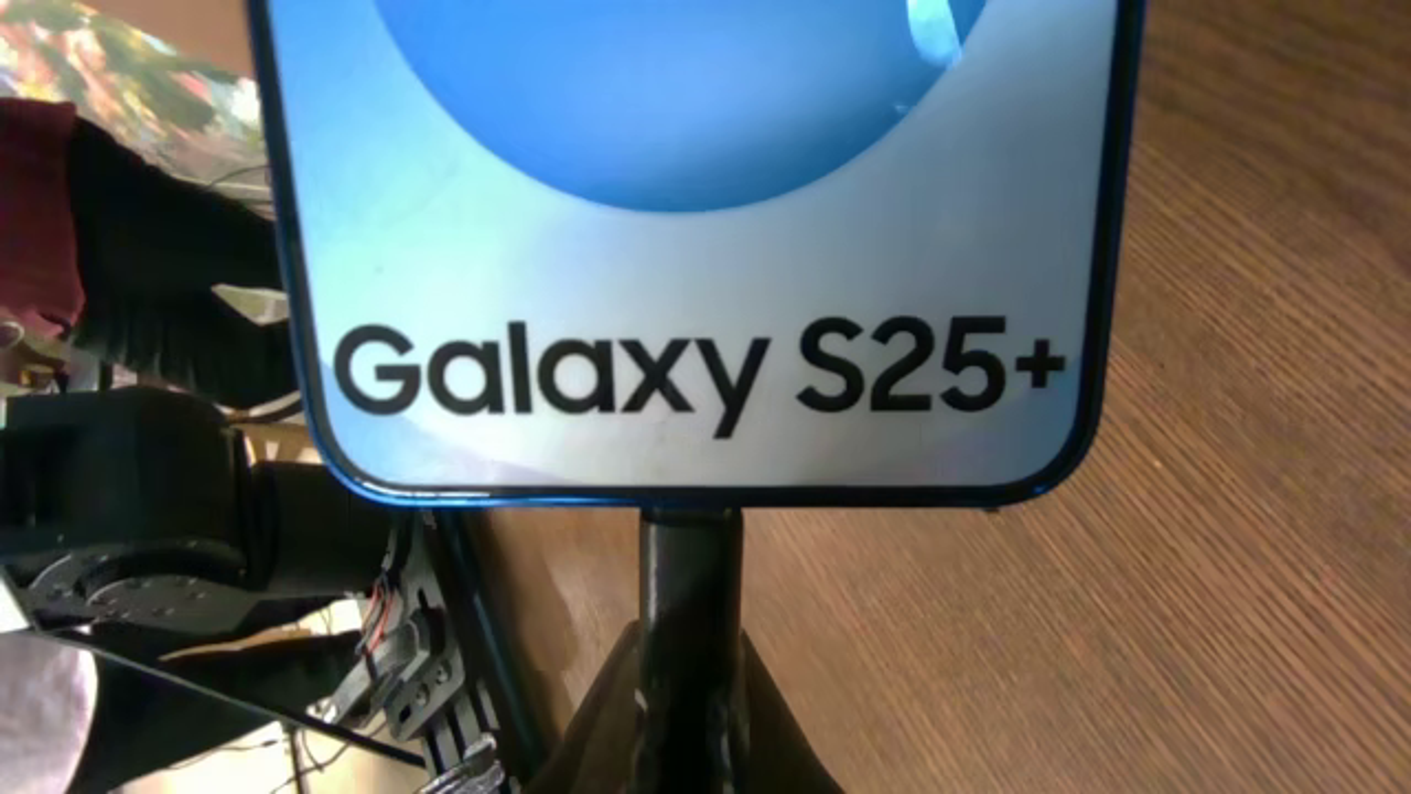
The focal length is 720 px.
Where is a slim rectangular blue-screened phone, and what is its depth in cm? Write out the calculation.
Pixel: (697, 232)
Edges: (285, 252), (1116, 252)
Size in the image = 1116 − 285 = 831 px
Physical size ≈ 7.5 cm
Distance = focal length × physical size ÷ size in the image = 720 × 7.5 ÷ 831 = 6.5 cm
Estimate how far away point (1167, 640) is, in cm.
17.6
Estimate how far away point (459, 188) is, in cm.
6.3
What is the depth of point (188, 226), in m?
1.221
